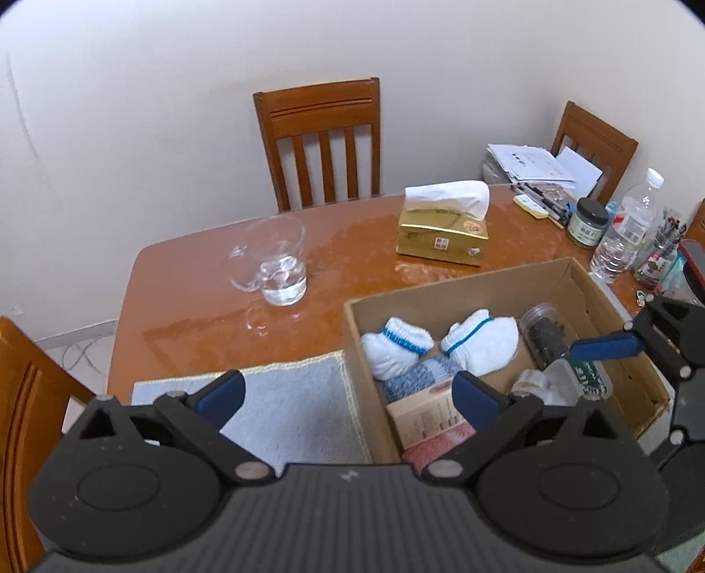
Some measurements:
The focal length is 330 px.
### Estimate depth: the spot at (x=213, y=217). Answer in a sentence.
Along the camera's viewing axis, the spot at (x=213, y=217) is 106.4 cm out.

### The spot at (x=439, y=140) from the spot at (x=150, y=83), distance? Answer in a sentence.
distance from the spot at (x=439, y=140) to the spot at (x=150, y=83) is roughly 101.7 cm

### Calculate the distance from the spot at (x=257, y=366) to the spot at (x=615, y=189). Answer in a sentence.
Measured in 3D, the distance from the spot at (x=257, y=366) to the spot at (x=615, y=189) is 133.6 cm.

